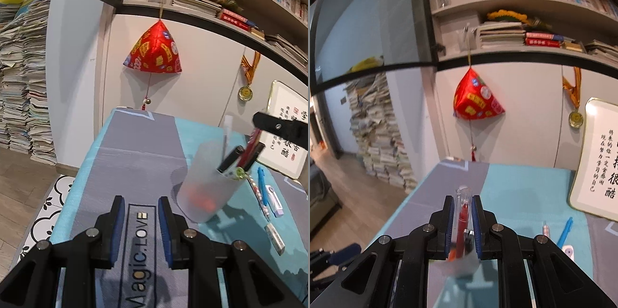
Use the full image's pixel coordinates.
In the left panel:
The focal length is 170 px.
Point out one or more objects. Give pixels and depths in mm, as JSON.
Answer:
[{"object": "frosted cup", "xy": [207, 183], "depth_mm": 178}]

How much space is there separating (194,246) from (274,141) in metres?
0.433

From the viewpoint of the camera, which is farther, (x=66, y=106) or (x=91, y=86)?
(x=66, y=106)

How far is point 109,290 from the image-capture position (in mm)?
122

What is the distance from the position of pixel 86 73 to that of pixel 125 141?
38.6 centimetres

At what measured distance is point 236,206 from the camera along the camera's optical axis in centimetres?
25.3

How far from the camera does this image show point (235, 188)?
0.170m

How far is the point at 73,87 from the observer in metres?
0.558

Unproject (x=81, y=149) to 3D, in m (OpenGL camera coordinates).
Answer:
(-0.349, 0.025, -0.746)

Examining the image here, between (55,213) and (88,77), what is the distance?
63.3 cm

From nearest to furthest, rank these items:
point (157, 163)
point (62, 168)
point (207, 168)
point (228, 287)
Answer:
point (228, 287), point (207, 168), point (157, 163), point (62, 168)

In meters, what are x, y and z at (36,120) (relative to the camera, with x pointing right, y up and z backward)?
(-0.651, 0.191, -0.744)

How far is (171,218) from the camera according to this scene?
9.2cm

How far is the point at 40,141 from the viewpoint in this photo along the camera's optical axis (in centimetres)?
81.6

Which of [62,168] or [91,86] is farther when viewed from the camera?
[62,168]

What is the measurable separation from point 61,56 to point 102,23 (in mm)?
198

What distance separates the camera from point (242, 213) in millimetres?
243

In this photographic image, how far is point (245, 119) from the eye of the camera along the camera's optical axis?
670mm
